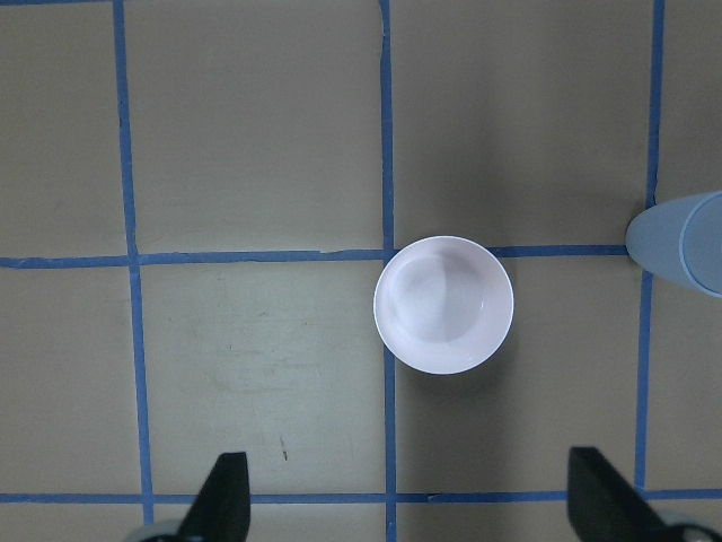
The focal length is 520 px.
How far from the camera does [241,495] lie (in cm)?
13.9

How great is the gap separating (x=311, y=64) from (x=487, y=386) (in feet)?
1.111

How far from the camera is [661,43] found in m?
0.462

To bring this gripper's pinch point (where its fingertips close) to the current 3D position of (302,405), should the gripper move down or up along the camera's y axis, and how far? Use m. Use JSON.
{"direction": "down", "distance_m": 0.070}

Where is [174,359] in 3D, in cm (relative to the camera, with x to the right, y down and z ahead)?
(-18.2, 8.3, 50.1)

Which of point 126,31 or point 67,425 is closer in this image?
point 126,31

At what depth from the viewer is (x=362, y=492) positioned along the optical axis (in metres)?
0.510

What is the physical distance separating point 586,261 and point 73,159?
0.483 m

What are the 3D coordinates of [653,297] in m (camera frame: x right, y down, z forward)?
(0.268, 0.023, 0.484)

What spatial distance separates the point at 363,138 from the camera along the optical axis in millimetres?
476

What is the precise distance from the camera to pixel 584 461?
0.135m

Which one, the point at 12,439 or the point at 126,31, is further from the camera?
the point at 12,439

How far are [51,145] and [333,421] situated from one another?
1.213 ft

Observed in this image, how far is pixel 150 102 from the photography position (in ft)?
1.568

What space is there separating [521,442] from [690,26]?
1.332ft

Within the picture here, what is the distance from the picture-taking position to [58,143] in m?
0.484

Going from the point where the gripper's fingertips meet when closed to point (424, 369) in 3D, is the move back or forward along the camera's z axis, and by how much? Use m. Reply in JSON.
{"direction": "forward", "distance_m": 0.292}

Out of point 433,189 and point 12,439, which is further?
point 12,439

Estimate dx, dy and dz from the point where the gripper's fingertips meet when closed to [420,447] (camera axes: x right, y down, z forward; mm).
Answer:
(42, 111, 343)

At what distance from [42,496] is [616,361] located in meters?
0.575

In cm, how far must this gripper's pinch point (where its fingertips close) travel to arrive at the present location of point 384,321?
31.0

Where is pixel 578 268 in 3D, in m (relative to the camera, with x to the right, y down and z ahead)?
(0.198, -0.005, 0.483)

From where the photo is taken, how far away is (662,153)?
18.54 inches

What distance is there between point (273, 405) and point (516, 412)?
0.232m

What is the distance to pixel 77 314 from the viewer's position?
1.637ft
